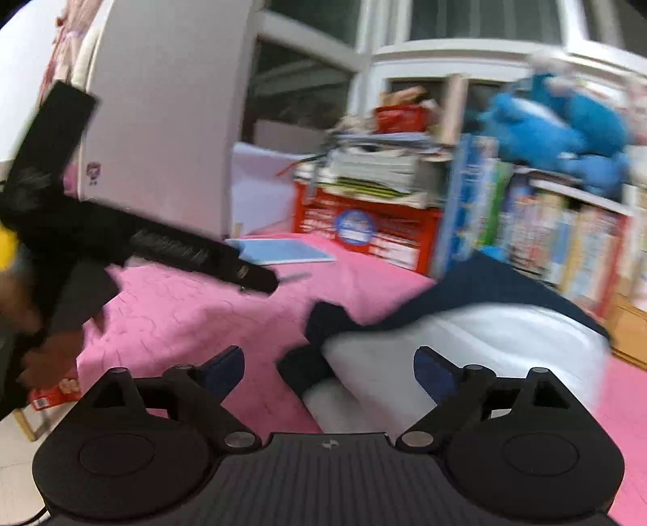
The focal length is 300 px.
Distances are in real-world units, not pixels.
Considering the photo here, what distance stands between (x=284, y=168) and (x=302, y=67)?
0.281 m

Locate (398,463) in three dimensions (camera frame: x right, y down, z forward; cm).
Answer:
(1.3, 3.5, 4.9)

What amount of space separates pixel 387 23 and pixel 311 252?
0.778m

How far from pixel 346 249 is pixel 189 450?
0.610 metres

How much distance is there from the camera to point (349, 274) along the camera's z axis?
0.519 metres

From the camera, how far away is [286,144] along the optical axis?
0.676 m

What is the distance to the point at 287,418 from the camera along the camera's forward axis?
20.5cm

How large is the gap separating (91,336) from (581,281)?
70.6 cm

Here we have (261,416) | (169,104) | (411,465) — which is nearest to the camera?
(411,465)

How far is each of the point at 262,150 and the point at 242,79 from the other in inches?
6.69

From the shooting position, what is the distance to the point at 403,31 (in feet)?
2.243

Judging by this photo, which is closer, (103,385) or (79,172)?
(103,385)

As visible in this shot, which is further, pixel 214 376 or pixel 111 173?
pixel 111 173

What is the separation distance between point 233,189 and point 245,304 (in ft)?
1.132

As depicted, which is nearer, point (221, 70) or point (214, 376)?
point (214, 376)

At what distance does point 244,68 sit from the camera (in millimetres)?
506

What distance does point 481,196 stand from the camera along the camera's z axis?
473mm

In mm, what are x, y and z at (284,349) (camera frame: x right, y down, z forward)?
(-45, 68, 290)

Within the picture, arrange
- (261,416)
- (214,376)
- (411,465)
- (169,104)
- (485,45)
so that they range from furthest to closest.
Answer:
1. (485,45)
2. (169,104)
3. (261,416)
4. (214,376)
5. (411,465)

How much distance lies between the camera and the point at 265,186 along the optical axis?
2.179 feet

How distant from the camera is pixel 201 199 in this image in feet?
1.841

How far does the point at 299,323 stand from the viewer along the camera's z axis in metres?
0.342

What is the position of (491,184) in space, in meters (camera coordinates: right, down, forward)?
(0.281, -0.168, 0.458)
